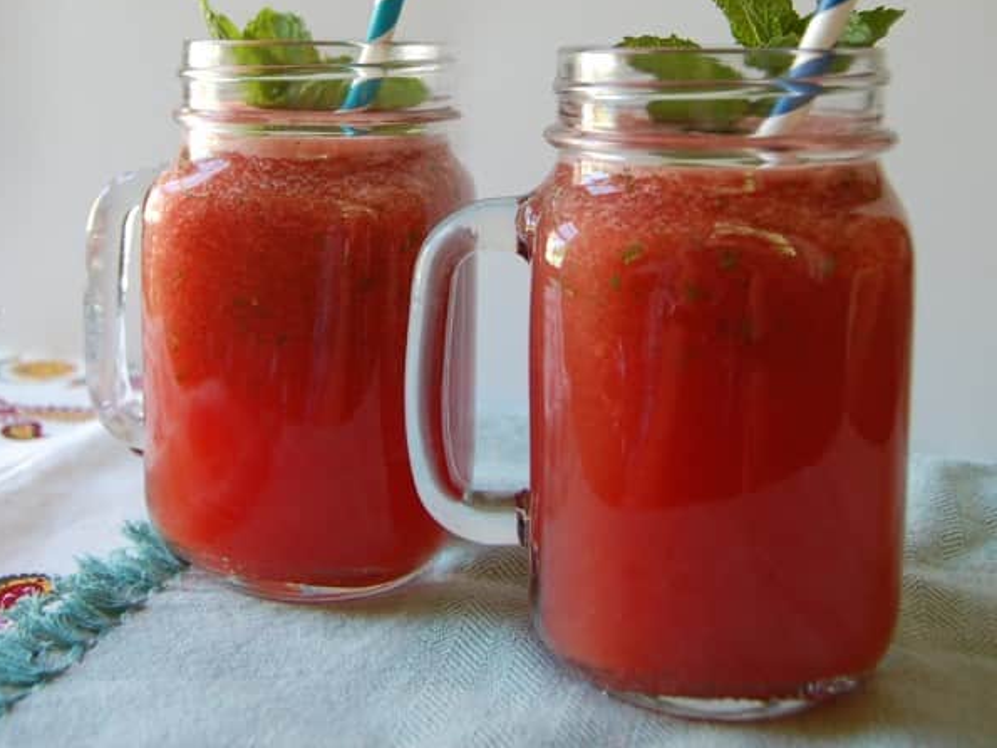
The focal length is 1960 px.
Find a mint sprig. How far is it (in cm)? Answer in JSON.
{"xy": [749, 29], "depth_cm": 41.2}
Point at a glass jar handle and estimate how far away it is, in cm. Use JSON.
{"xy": [431, 353], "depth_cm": 42.0}
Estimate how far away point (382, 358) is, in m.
0.435
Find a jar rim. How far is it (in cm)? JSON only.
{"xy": [721, 103], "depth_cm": 38.4}
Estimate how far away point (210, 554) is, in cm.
44.8
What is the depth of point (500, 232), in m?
0.421
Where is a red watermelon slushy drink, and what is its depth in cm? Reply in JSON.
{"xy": [699, 379], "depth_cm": 37.8}
